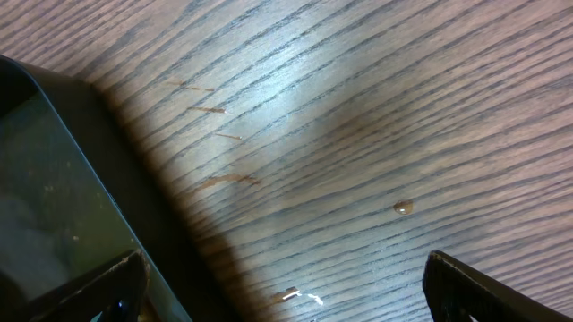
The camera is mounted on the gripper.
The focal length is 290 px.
### lateral offset of the small droplet near <403, 207> from the gripper fingers? I need it in metres.
Right by 0.064 meters.

### How far does the arm still need to advance before the fingertips are even with the small droplet near <403, 207>? I need it in metres.
About 0.059 meters.

